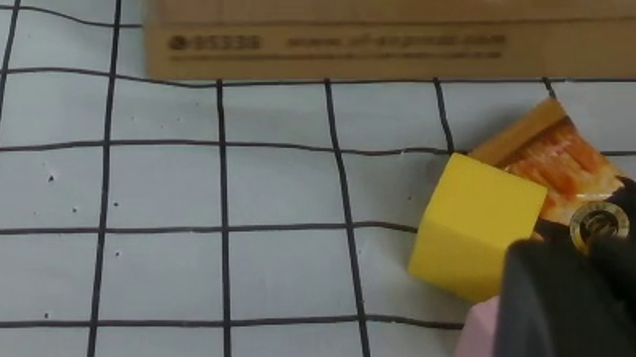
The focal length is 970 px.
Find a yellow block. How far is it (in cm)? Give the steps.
Position in the image: (482, 208)
Edges: (448, 290), (501, 171)
Size in pixels = √((501 - 448)² + (290 - 171)²) = 130 px
Physical size ≈ 4.9 cm
Depth = focal length · physical size / size in pixels = 970 · 4.9 / 130 = 36.6 cm
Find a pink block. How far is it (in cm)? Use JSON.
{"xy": [475, 349], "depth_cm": 32.6}
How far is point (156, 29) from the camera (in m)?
0.413
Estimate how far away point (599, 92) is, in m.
0.432
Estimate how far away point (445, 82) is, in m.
0.437
